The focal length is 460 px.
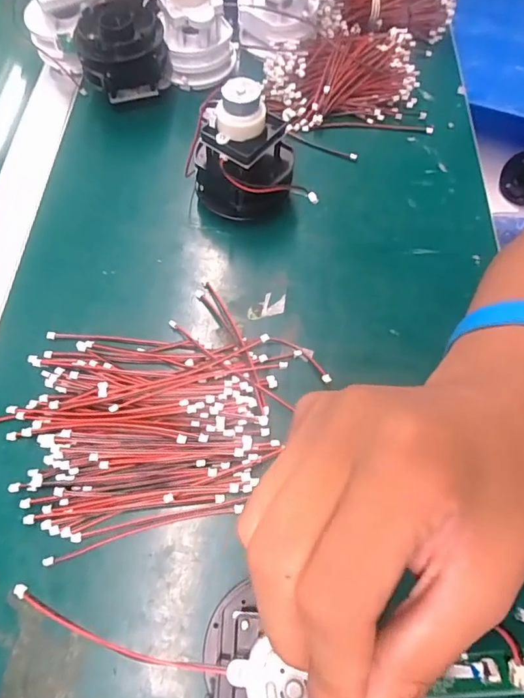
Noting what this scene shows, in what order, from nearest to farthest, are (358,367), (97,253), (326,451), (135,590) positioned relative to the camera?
(326,451) < (135,590) < (358,367) < (97,253)

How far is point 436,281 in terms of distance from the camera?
1.077 ft

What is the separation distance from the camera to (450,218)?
0.35m

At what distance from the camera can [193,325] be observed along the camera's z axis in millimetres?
307

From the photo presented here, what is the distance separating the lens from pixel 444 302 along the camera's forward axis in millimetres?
322

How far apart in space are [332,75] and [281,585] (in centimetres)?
40.0

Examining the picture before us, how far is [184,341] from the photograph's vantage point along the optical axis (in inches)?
11.76

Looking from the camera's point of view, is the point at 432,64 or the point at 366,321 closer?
the point at 366,321

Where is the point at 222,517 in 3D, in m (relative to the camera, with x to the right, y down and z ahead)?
(-0.022, 0.093, 0.255)

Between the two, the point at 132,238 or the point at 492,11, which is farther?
the point at 492,11

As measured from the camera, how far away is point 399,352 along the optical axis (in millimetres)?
304

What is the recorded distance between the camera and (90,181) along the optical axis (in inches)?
14.26

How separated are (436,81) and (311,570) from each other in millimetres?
444

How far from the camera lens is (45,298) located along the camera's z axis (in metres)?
0.31

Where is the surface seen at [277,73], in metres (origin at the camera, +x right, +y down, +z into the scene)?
(0.013, -0.231, 0.391)

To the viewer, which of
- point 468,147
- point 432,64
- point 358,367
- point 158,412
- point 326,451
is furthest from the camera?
point 432,64

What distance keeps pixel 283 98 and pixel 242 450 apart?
298mm

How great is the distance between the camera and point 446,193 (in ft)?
1.19

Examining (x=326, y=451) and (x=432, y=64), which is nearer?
(x=326, y=451)

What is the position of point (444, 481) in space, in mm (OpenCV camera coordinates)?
(45, 33, 117)

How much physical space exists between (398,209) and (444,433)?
0.889 ft

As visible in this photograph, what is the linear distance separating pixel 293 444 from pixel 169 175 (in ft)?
0.95

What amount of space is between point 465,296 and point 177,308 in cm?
19.7
